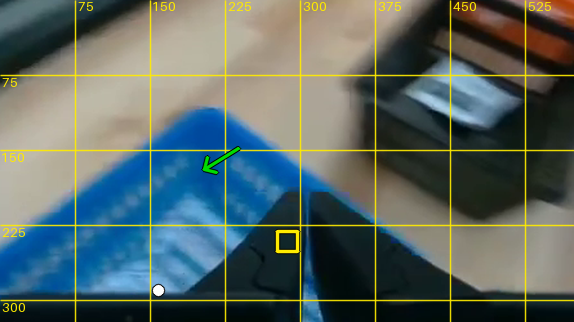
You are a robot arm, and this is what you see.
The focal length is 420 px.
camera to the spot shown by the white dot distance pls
18.2 cm
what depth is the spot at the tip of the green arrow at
19.6 cm
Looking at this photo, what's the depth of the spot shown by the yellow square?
7.6 cm
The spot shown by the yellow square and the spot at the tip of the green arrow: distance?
12.7 cm
